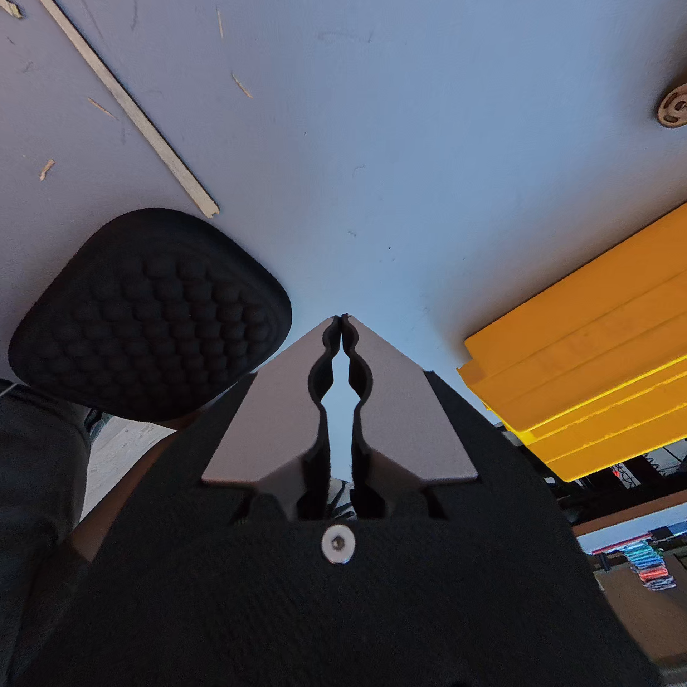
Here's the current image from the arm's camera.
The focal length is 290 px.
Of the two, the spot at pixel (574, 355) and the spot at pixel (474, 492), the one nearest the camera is the spot at pixel (474, 492).
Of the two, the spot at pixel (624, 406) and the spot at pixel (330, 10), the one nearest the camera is the spot at pixel (330, 10).
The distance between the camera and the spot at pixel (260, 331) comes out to 20 centimetres.
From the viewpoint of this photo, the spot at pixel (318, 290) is 21 centimetres away.
